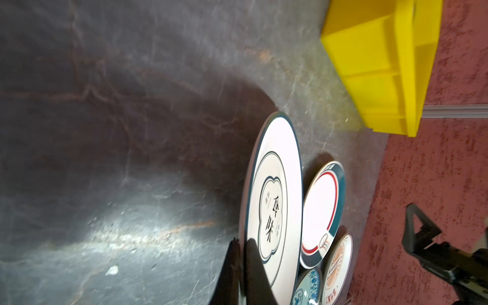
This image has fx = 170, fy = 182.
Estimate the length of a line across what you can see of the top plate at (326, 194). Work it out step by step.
True span ~ 18.2 cm
Edges: (309, 268), (333, 161)
Span in the image = sqrt((333 - 309)**2 + (268 - 161)**2) = 110 px
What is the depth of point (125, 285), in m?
0.124
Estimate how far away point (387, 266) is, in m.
0.619
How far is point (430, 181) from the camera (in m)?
0.618
